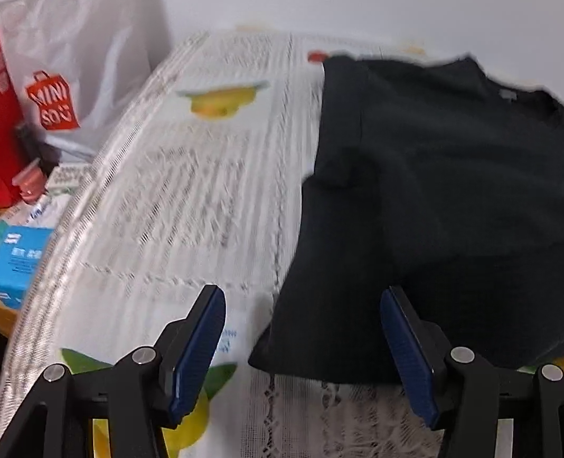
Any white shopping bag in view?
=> yes
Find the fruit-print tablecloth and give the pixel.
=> (202, 211)
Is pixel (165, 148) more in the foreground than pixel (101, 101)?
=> yes
